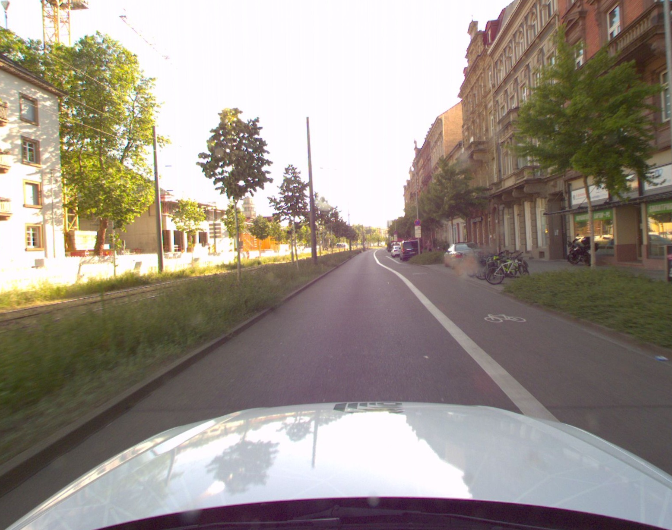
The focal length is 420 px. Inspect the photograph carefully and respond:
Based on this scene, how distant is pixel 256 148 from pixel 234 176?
124 cm

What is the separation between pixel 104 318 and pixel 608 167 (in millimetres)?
11499

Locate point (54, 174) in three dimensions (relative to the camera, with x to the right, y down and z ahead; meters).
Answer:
(-22.43, -7.24, 34.89)

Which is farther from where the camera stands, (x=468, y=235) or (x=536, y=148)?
(x=468, y=235)

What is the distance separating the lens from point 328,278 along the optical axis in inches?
814

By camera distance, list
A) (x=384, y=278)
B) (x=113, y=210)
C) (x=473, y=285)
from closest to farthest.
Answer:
(x=473, y=285), (x=384, y=278), (x=113, y=210)

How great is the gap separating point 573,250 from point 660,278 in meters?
10.9

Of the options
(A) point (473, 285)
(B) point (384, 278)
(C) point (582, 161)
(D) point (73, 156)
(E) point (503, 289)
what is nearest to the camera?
(C) point (582, 161)

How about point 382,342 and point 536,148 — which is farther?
point 536,148

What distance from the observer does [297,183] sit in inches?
850

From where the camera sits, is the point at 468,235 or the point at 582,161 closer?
the point at 582,161

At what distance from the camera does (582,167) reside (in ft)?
37.4

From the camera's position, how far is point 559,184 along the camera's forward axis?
21968mm

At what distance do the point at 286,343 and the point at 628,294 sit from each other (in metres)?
6.00

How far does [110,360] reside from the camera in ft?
18.6

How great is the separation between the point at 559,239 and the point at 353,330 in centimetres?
2059

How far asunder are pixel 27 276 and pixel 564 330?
20072 millimetres

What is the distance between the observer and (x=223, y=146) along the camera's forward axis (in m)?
11.4

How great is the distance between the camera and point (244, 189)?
12274 mm

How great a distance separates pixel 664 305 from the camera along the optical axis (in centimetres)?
628

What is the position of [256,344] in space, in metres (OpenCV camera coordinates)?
(-1.23, 1.24, 6.84)

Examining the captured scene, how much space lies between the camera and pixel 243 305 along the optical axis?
9215mm

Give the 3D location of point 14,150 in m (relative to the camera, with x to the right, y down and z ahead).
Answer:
(-22.84, -8.12, 31.18)
